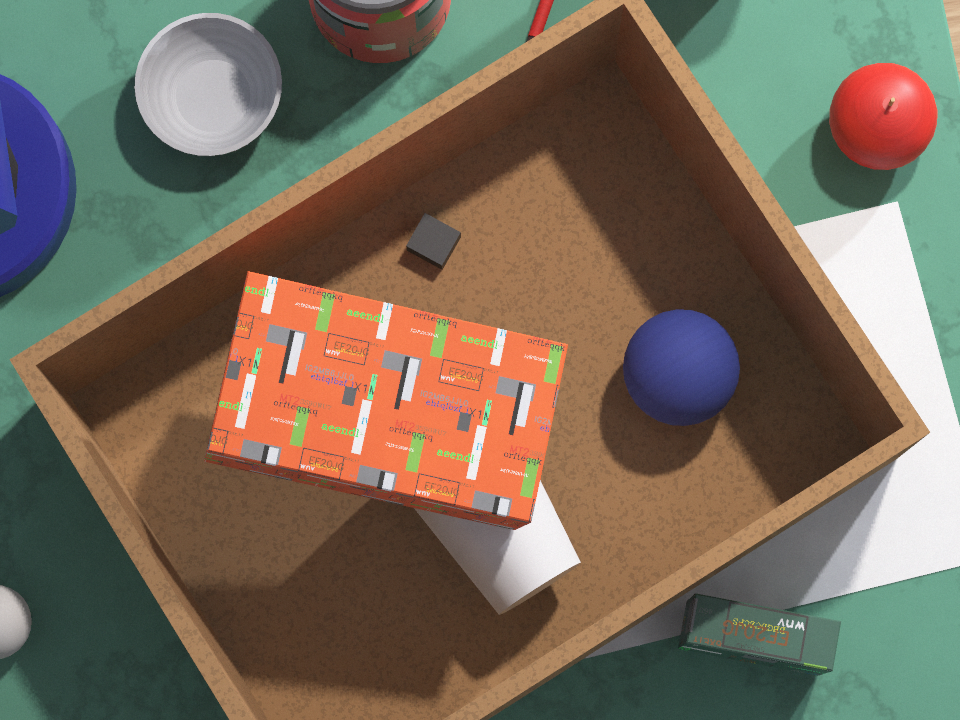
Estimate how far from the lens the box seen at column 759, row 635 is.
1.47 meters

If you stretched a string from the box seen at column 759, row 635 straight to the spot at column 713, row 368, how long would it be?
0.15 meters

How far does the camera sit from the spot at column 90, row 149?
1.58 meters

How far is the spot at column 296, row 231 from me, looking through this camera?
1.51 meters

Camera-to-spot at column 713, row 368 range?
1.49 meters

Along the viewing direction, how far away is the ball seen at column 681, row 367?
1.49 meters

